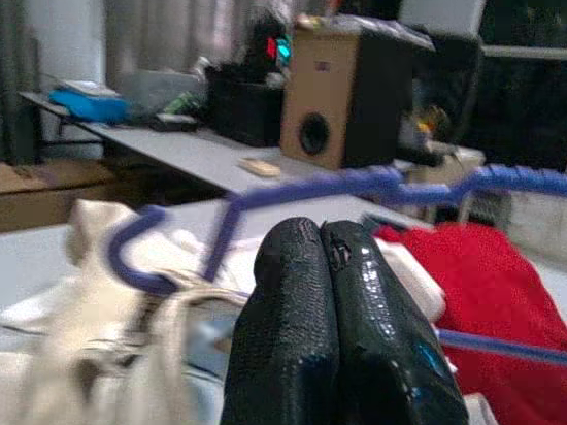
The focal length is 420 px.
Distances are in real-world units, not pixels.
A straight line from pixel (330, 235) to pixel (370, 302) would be 2 centimetres long.
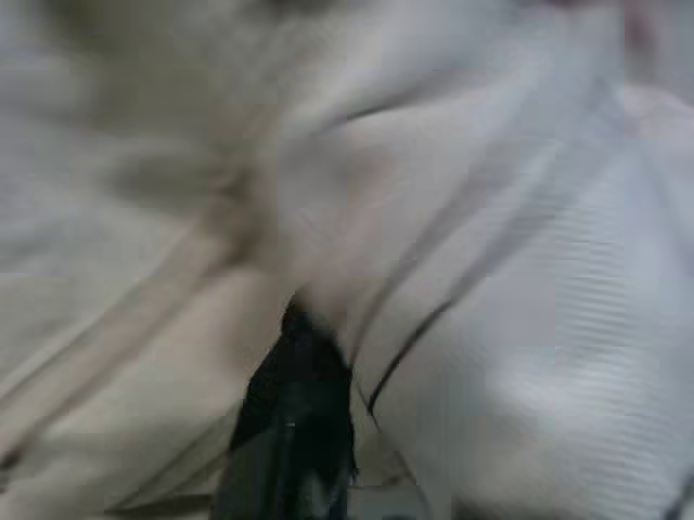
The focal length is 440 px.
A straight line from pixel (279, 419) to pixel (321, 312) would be 2 centimetres long.
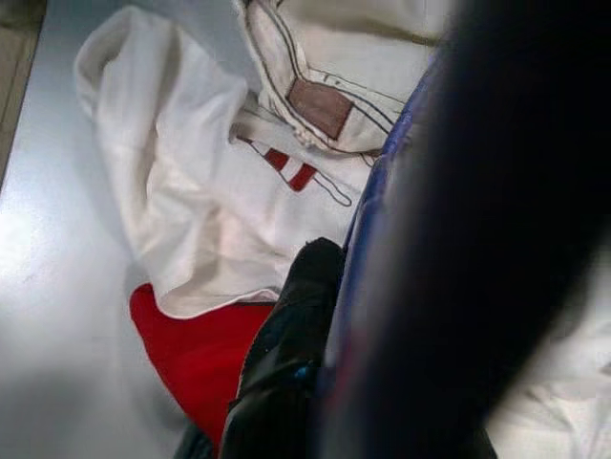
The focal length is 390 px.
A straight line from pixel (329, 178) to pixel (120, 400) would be 17 centimetres long.
